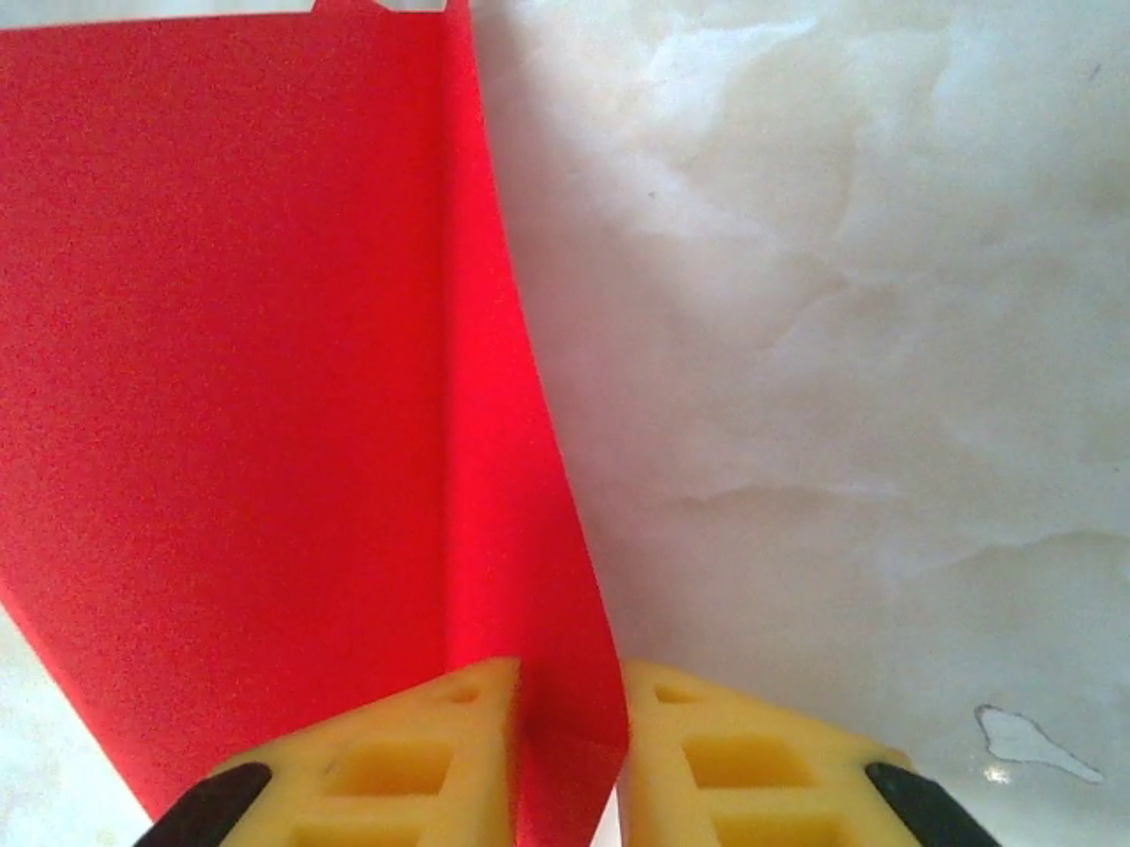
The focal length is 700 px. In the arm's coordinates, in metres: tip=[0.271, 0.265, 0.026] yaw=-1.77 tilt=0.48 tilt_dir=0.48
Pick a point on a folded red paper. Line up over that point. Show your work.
Folded red paper: at (230, 389)
Spot straight below the gripper: (570, 693)
Gap right in the image ~ -0.048 m
Gap up in the image ~ 0.040 m
Image right, in the arm's axes = (cos(yaw), sin(yaw)) = (cos(-1.77), sin(-1.77)) = (-0.198, -0.980)
Image up, in the arm's axes = (-sin(yaw), cos(yaw)) = (0.980, -0.198)
Move = gap right * image right + gap up * image up = -0.048 * (-0.198, -0.980) + 0.040 * (0.980, -0.198) = (0.049, 0.039) m
New position = tip + move = (0.271, 0.265) + (0.049, 0.039) = (0.320, 0.304) m
Distance to move = sqrt(0.049**2 + 0.039**2) = 0.063 m
Already lined up (within 0.02 m)? 0.063 >= 0.02, so no
